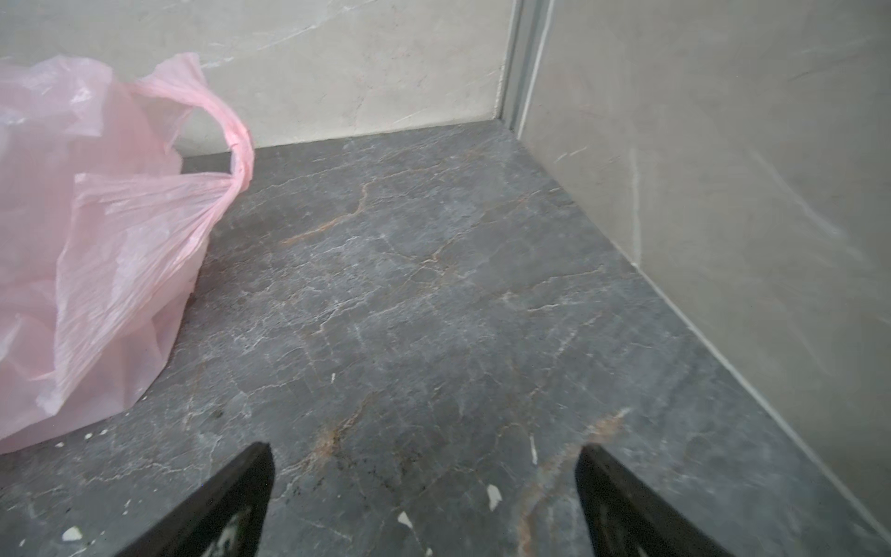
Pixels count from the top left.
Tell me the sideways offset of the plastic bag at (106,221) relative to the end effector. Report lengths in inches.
Left: 5.7 in.
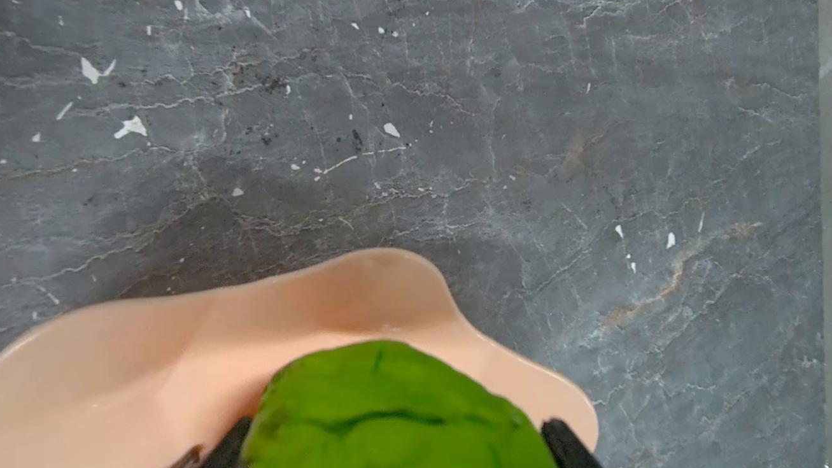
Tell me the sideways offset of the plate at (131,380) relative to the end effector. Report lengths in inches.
Left: 3.3 in.
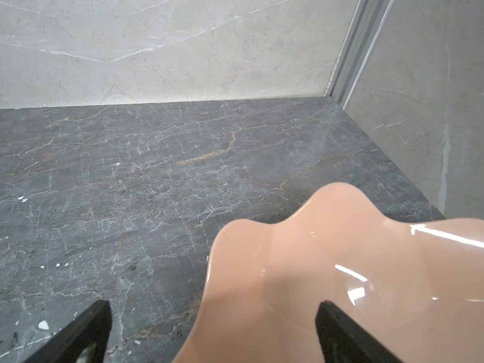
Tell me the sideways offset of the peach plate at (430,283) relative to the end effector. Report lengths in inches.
Right: 6.3 in.
